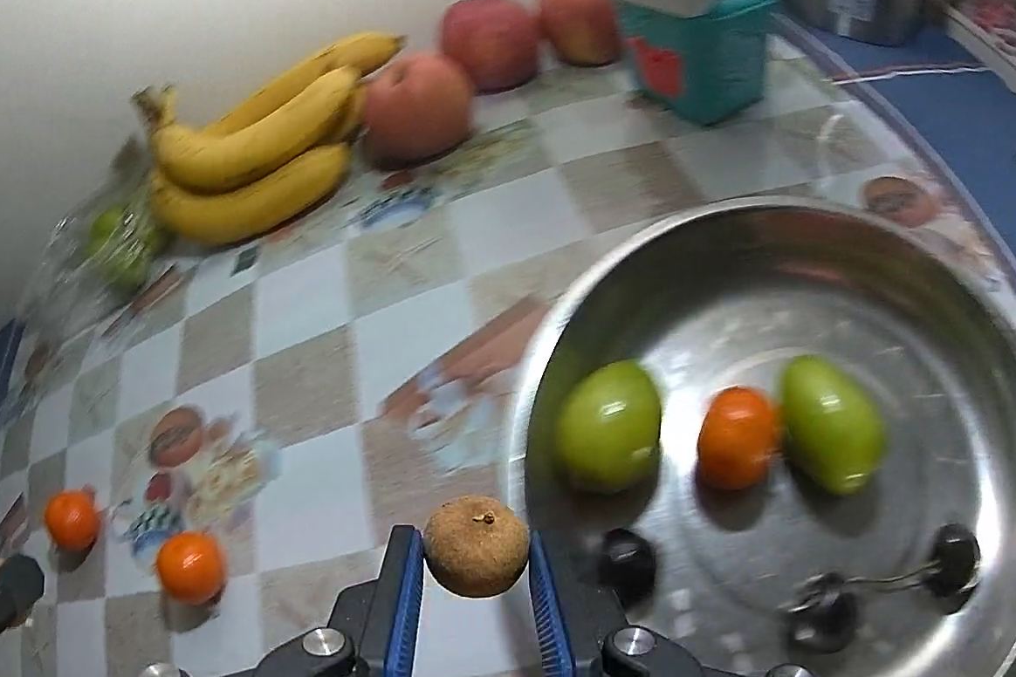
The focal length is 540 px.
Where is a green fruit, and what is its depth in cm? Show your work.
Position in the image: (610, 420)
Edges: (601, 492), (614, 363)
Span in the image = sqrt((614 - 601)**2 + (492 - 363)**2) = 130 px
Actual span ~ 4.7 cm
Depth = focal length * actual span / span in the image = 540 * 4.7 / 130 = 19.5 cm
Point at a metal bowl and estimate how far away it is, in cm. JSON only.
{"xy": [726, 290], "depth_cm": 21.6}
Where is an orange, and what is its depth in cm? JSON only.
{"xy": [741, 432], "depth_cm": 16.4}
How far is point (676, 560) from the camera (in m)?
0.183
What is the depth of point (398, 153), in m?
0.313
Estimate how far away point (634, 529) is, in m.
0.193
